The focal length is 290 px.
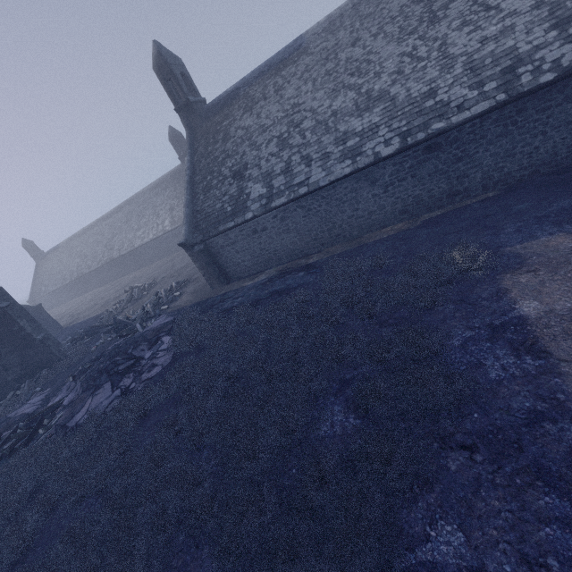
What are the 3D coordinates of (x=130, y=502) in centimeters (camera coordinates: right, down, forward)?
(-335, 469, 619)

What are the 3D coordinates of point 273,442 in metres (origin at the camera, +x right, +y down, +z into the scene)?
(-0.27, 3.22, 5.87)

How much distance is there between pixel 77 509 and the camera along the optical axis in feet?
21.7

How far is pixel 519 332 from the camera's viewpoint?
18.3ft

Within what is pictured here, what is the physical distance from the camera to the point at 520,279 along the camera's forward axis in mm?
6656

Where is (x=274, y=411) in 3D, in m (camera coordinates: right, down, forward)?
(-0.25, 2.81, 6.39)

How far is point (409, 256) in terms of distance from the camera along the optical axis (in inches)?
385

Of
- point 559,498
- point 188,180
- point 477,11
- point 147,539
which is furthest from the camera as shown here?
point 188,180

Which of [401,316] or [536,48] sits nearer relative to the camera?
[401,316]

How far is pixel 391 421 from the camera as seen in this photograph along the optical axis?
529 centimetres

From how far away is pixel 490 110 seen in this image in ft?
31.1

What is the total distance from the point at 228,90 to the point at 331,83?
721cm

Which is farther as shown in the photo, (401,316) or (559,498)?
(401,316)

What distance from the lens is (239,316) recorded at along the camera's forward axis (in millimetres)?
11234

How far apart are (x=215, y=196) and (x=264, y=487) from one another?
14003mm

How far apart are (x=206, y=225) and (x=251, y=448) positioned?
12.3 metres

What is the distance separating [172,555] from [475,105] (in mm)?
14589

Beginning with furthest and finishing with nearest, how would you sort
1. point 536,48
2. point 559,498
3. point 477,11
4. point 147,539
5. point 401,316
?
point 477,11 → point 536,48 → point 401,316 → point 147,539 → point 559,498

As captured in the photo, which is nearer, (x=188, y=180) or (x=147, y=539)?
(x=147, y=539)

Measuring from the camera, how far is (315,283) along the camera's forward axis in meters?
11.4

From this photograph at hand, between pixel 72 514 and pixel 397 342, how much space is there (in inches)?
333

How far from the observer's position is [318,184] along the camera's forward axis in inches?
484

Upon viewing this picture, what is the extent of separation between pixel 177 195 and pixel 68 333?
65.5 feet
